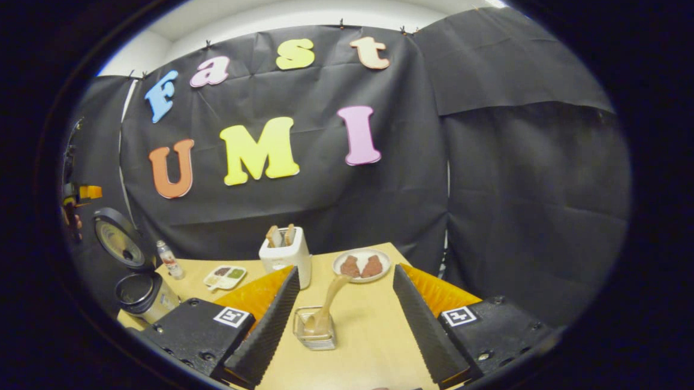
Farther one, point <302, 289> or point <318, 319>?

Point <302, 289>.

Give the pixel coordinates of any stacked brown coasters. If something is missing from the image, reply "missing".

missing

Depth reading at point <235, 250>?

I'd say 81.0 cm.

Depth check: is the plate at <362, 265> in front of point <386, 317> from the camera's point of view? If something is missing from the image, reply "missing".

nope

